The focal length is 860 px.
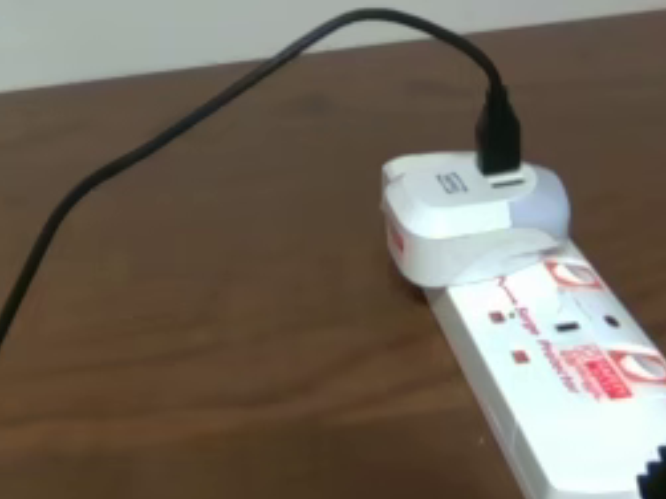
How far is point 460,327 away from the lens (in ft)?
1.14

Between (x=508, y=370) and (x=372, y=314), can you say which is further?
(x=372, y=314)

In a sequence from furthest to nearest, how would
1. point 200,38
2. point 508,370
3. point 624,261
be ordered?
point 200,38
point 624,261
point 508,370

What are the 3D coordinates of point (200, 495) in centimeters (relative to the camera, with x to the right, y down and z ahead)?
(-4.7, 8.5, 30.2)

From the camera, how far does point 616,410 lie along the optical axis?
0.994 feet

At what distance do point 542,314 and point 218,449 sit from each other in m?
0.13

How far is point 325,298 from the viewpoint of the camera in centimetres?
38.8

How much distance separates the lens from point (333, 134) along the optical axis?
512mm

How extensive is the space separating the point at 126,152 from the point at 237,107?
0.08 meters

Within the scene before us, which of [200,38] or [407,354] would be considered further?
[200,38]

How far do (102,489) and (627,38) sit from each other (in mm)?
475

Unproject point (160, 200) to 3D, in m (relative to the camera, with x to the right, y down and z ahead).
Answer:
(-0.094, -0.027, 0.459)

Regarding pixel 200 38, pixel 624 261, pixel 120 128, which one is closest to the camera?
pixel 624 261

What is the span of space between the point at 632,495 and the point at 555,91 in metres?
0.32

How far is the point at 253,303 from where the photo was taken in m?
0.39

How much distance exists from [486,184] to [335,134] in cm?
16.4

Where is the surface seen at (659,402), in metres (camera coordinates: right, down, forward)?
(0.107, 0.050, 0.308)

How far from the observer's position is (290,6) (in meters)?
0.60

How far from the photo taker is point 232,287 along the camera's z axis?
0.39m

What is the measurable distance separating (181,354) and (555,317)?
0.488 feet

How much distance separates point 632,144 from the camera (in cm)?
49.5

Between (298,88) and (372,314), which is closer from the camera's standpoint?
(372,314)

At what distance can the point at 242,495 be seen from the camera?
30.2cm
